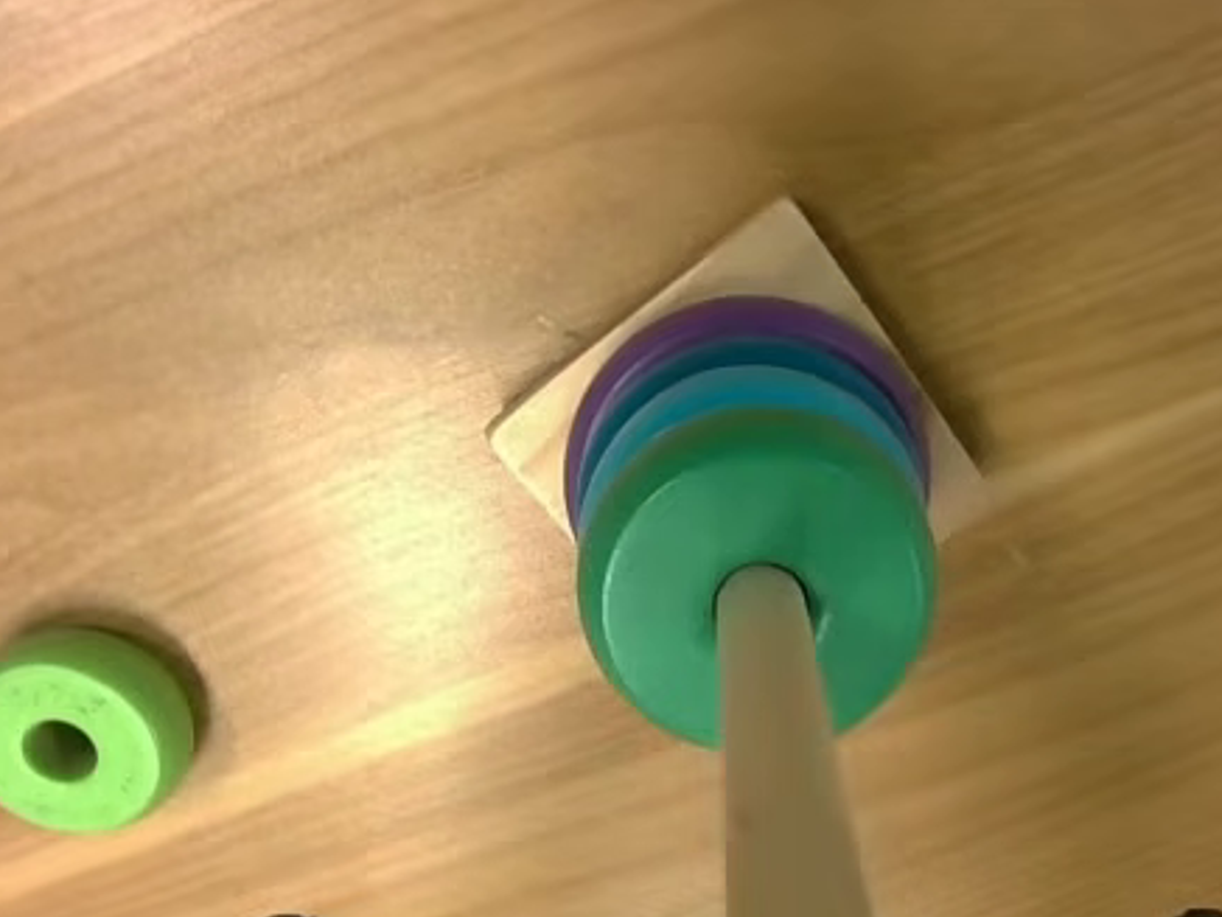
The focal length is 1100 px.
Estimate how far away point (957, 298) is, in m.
0.253
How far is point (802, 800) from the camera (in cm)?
11.6
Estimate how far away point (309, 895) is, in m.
0.309
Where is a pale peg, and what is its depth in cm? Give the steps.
Position in the image: (802, 842)
Edges: (724, 820), (850, 816)
Size in pixels = sqrt((850 - 724)^2 + (820 - 816)^2) = 126 px
Actual size: about 1.3 cm
Distance from the camera = focal length * actual size / size in pixels = 1100 * 1.3 / 126 = 11.3 cm
